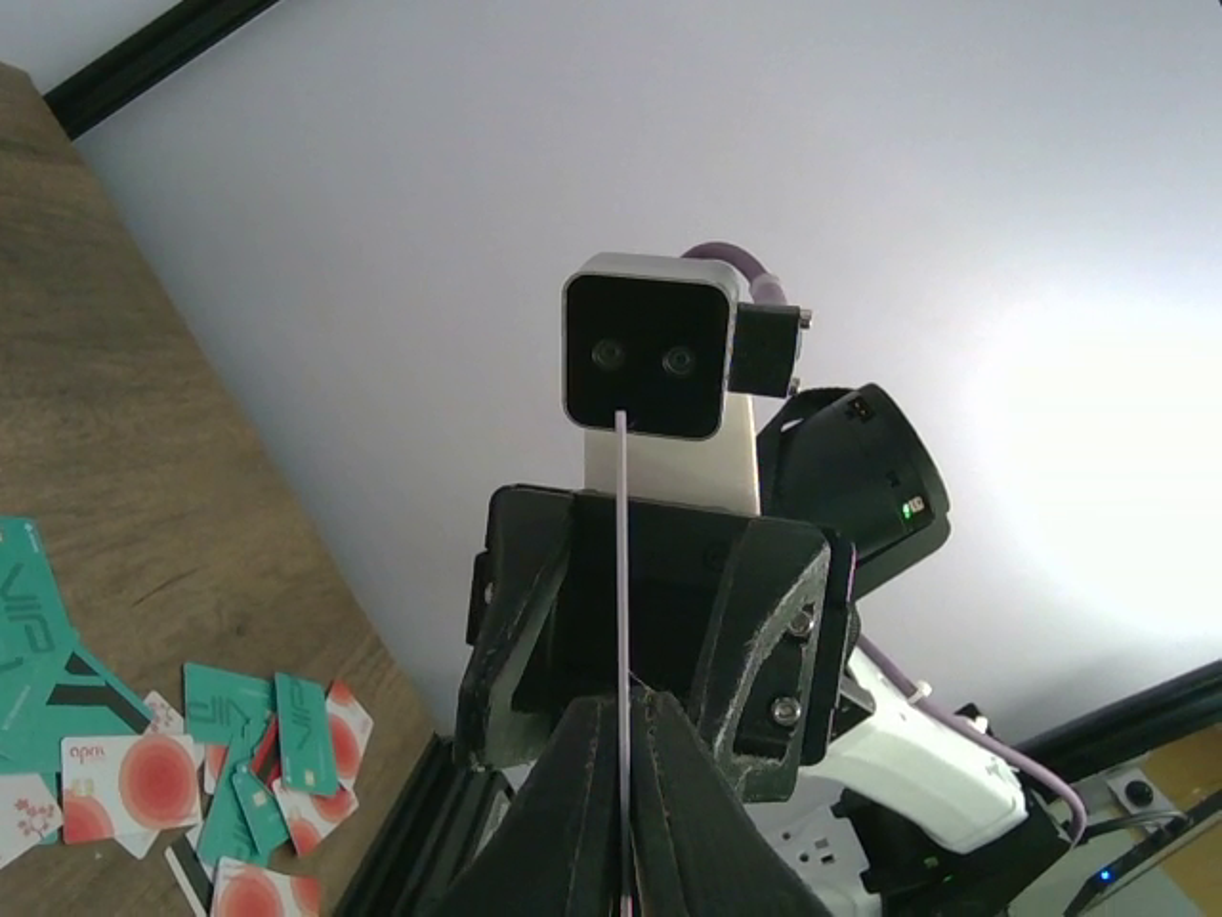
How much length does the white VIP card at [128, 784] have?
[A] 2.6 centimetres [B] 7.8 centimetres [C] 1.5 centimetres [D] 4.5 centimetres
B

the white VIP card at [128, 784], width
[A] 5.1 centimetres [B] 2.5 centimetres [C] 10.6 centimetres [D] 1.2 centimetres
A

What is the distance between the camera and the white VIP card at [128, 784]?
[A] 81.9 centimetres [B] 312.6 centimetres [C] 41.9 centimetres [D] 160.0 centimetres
C

